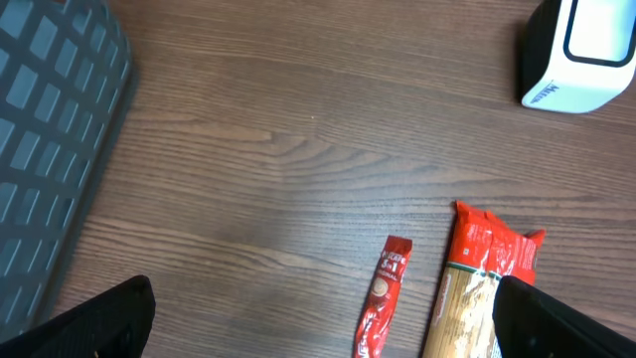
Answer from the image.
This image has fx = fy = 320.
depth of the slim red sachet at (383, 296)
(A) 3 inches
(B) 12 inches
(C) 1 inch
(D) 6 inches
B
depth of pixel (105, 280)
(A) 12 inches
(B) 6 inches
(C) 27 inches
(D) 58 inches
A
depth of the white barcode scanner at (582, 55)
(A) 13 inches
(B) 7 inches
A
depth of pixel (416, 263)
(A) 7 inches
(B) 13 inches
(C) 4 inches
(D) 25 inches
B
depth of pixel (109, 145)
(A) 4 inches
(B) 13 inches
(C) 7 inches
B
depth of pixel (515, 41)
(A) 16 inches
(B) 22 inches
A
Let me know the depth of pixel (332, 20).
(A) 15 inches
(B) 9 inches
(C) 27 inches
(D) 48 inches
A
